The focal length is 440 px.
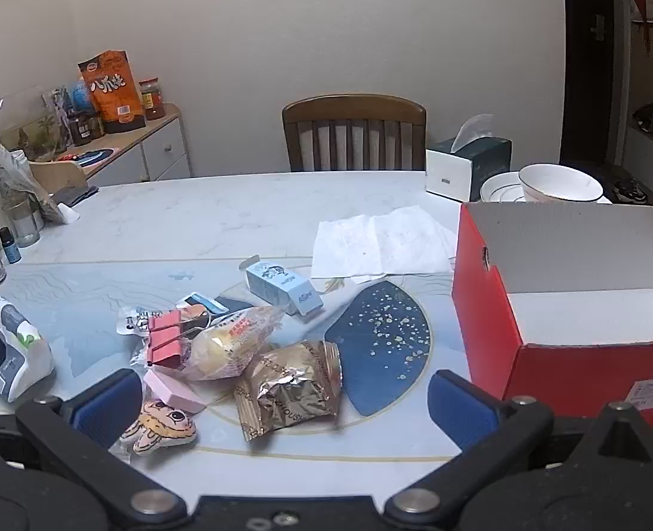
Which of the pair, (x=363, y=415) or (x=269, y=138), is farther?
(x=269, y=138)

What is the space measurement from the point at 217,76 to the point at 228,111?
0.123 m

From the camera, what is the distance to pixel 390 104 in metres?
1.260

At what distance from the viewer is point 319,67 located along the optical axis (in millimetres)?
1295

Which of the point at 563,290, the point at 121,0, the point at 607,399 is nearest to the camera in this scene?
the point at 607,399

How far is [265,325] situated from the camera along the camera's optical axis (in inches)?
14.81

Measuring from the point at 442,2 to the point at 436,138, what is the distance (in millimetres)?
446

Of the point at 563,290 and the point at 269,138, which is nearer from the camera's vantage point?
the point at 563,290

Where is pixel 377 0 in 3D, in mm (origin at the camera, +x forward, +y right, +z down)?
(1169, 169, -797)

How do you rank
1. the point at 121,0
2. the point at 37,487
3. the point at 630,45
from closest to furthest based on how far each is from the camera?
the point at 37,487 < the point at 121,0 < the point at 630,45

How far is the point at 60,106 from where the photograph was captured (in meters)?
1.164

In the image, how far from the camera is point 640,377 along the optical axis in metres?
0.243

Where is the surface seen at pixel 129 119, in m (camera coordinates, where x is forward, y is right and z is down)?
(1.212, -0.595, -0.452)

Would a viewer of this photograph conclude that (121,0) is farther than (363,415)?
Yes

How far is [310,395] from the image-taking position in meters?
0.327

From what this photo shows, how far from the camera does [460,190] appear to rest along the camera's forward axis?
661 mm

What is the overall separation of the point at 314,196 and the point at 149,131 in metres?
0.736

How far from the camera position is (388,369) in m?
0.388

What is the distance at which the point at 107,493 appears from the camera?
53 mm

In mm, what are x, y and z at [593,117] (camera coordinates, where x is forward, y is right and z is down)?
(2656, 1935, -1052)

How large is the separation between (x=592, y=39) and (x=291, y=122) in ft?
8.117

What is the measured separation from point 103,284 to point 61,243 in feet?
0.681

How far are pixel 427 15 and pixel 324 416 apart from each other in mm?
1250
